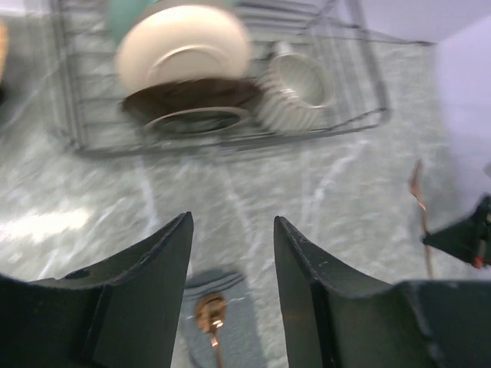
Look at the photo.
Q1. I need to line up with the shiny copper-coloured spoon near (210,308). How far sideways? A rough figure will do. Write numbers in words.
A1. four centimetres left

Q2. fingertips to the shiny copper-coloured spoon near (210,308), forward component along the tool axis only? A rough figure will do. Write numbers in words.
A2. three centimetres

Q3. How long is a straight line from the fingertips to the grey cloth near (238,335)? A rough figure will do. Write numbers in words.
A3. twenty-nine centimetres

